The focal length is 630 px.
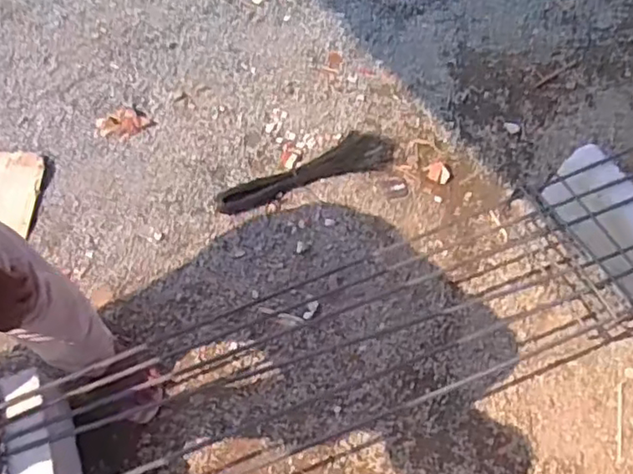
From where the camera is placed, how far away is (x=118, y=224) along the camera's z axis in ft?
5.141

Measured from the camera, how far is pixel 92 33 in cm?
188.1

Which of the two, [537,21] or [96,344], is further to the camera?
[537,21]

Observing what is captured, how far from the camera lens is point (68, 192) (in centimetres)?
161.4

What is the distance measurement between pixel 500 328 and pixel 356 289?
1.123 ft

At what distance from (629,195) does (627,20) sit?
820mm

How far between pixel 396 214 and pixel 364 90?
0.406m

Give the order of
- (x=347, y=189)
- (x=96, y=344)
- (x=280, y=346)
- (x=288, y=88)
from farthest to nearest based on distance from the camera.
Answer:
(x=288, y=88), (x=347, y=189), (x=280, y=346), (x=96, y=344)

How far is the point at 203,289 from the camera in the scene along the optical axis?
4.881 ft

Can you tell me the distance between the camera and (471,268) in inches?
60.24

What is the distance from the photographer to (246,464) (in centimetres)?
129.6

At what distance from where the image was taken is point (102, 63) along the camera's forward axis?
5.972 feet

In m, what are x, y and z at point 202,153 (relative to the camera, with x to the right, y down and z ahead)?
(-0.300, -0.221, 1.666)

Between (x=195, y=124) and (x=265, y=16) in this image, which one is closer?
(x=195, y=124)

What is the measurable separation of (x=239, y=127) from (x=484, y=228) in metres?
0.702

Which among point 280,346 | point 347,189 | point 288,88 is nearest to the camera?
point 280,346

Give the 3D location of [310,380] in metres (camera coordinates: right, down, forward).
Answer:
(-0.014, 0.315, 1.384)

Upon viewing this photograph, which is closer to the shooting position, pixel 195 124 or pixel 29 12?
pixel 195 124

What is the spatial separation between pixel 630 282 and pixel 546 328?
21.1 centimetres

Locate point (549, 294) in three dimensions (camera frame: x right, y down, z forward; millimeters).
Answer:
(547, 136, 1483)

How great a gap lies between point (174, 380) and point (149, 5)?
1.194 meters

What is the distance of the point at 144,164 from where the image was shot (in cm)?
165.5

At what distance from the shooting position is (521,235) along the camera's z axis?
5.061 ft
